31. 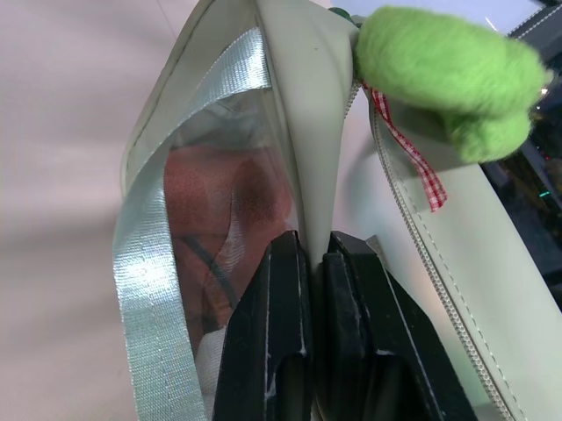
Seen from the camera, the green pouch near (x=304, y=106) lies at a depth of 0.082 m.
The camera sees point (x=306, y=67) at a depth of 0.086 m.
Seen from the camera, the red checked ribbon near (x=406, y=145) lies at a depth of 0.124 m.
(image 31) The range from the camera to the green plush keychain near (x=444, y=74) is 0.104 m.
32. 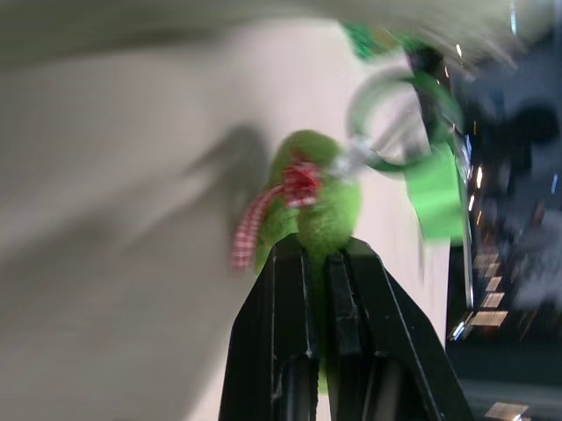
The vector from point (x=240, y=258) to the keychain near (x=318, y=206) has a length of 0.035 m.
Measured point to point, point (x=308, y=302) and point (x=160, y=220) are 0.042 m apart.
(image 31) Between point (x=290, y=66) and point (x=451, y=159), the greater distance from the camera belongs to point (x=451, y=159).
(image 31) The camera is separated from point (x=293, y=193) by 0.080 m.
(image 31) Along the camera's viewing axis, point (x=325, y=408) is 0.067 m out.
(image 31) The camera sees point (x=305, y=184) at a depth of 0.078 m.
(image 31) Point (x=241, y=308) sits 0.067 m from the camera.
